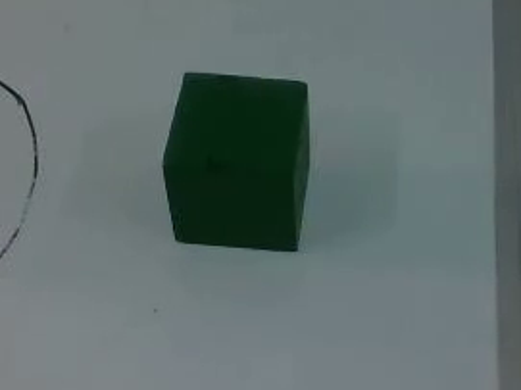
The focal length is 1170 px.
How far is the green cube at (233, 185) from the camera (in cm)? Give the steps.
True size ≈ 6.9 cm
Edge pixels: (229, 247), (243, 75)
Apparent size = √((243 − 229)² + (247 − 75)²) = 173 px
Depth = focal length × true size ÷ apparent size = 1170 × 6.9 ÷ 173 = 46.7 cm
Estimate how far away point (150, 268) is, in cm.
46.5
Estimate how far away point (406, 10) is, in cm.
55.9
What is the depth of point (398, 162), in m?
0.497
